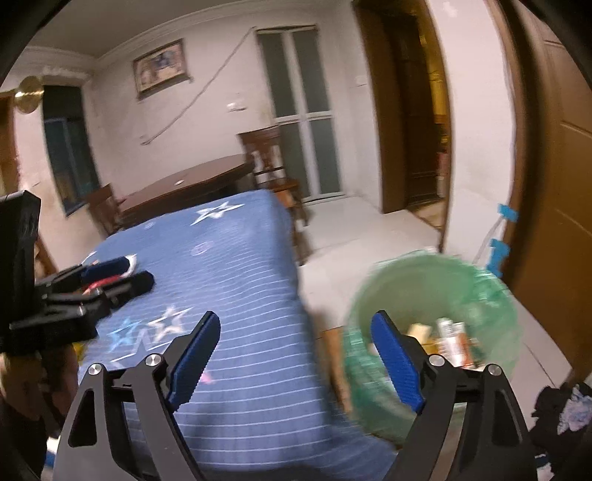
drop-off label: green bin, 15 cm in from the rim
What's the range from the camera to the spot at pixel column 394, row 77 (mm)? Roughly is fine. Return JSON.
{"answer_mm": 1411}
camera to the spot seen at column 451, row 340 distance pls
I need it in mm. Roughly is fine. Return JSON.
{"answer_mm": 260}
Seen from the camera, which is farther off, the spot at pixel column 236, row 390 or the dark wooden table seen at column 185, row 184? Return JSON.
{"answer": "dark wooden table seen at column 185, row 184"}
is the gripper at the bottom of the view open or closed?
it's open
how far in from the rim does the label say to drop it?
15 cm
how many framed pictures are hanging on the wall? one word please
one
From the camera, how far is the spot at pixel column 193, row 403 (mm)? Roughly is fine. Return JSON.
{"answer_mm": 156}
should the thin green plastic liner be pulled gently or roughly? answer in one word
gently
